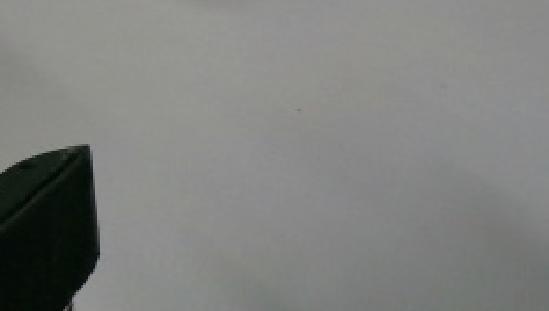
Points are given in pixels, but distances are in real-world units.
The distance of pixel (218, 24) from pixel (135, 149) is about 8.0 centimeters.
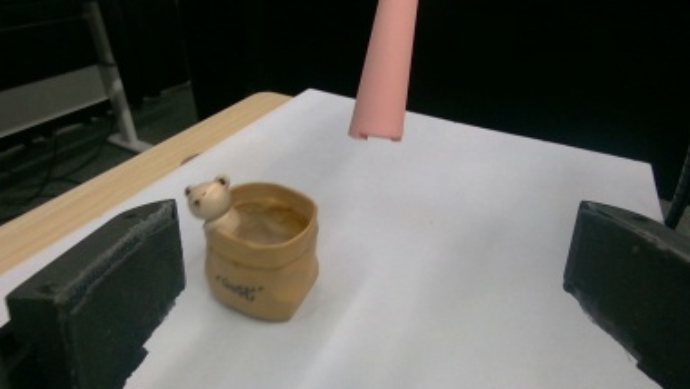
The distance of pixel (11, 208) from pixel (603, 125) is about 187.4 centimeters.
